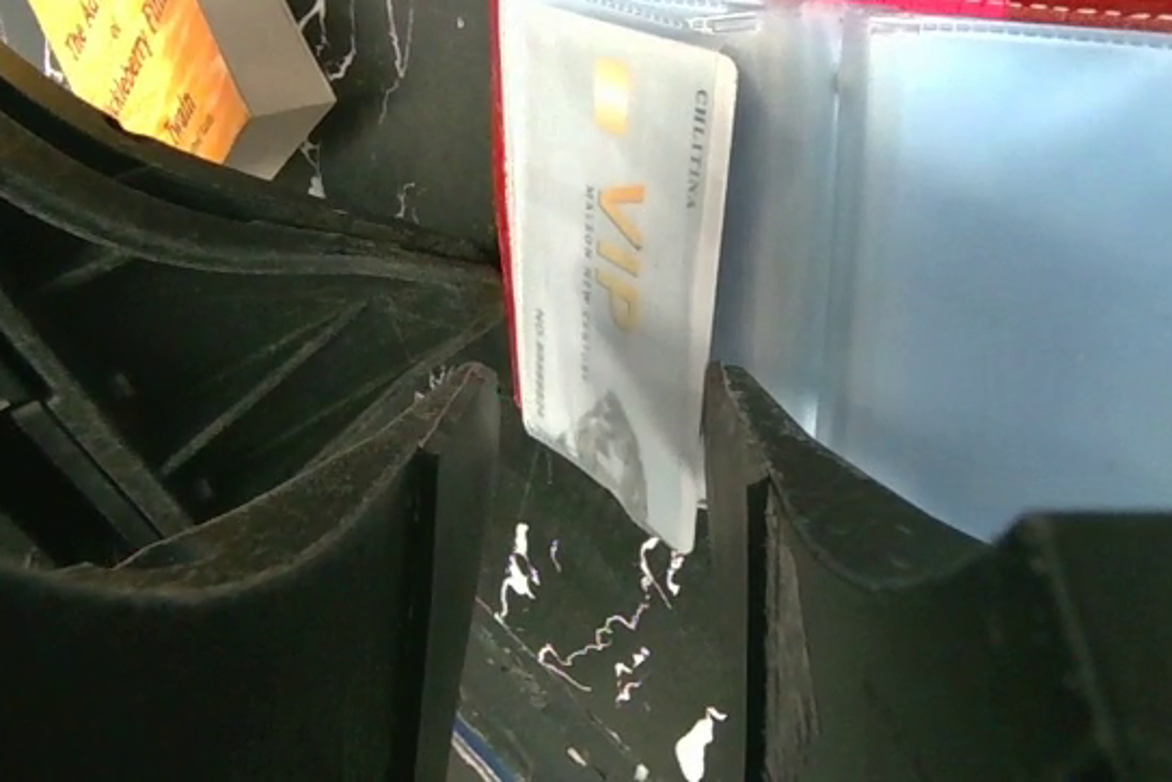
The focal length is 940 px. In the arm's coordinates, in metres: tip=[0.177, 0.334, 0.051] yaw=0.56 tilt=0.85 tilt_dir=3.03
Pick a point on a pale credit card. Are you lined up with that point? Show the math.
Pale credit card: at (620, 96)
Where the gripper would land if lowered straight down: (673, 342)
Offset right in the picture ≈ -0.012 m
Offset up in the picture ≈ 0.041 m
Picture right, in the arm's axes = (cos(yaw), sin(yaw)) = (cos(0.56), sin(0.56)) = (0.847, 0.531)
Picture up, in the arm's axes = (-sin(yaw), cos(yaw)) = (-0.531, 0.847)
Move = offset right × picture right + offset up × picture up = -0.012 × (0.847, 0.531) + 0.041 × (-0.531, 0.847) = (-0.032, 0.028) m
Target = tip + move = (0.177, 0.334) + (-0.032, 0.028) = (0.145, 0.362) m
Distance to move = √((-0.032)² + 0.028²) = 0.043 m
Lined up (within 0.02 m)? 0.043 ≥ 0.02, so no
